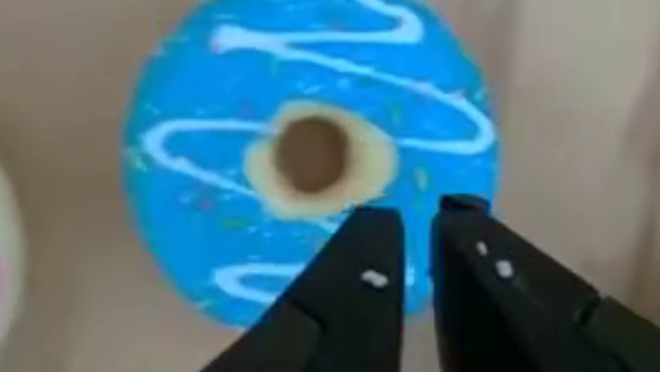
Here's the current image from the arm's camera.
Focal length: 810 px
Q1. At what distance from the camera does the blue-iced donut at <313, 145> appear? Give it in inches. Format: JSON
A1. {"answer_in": 7.0}

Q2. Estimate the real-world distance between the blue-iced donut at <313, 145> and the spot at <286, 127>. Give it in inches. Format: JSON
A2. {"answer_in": 0.3}

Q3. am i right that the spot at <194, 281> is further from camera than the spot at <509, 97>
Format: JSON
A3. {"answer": false}

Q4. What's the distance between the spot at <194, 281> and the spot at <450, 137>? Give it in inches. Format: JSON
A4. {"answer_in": 2.4}

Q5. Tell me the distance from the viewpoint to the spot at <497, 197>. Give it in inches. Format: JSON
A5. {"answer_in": 7.9}

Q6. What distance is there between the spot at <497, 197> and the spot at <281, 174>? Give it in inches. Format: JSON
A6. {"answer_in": 2.3}

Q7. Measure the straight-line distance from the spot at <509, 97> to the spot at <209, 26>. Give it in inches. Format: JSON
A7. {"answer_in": 3.1}

